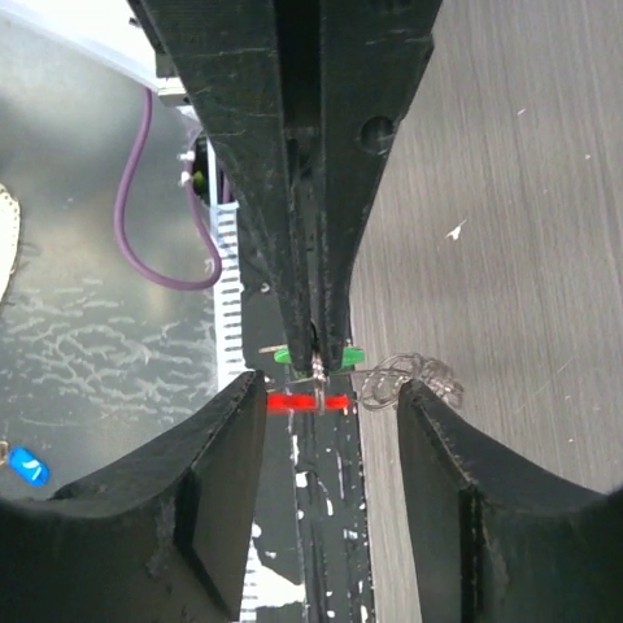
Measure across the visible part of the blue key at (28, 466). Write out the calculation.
Physical span ≈ 4.7 cm
Endpoints: (10, 451), (45, 481)
Span in pixels = sqrt((45 - 10)^2 + (481 - 451)^2) = 46 px
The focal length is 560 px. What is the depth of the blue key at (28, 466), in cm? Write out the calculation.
Depth = focal length * physical span / span in pixels = 560 * 4.7 / 46 = 57.2 cm
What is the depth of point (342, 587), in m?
0.476
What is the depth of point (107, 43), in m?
0.355
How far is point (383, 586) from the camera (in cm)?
46.9
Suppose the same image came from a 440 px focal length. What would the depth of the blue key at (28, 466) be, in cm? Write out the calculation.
Depth = focal length * physical span / span in pixels = 440 * 4.7 / 46 = 45.0 cm
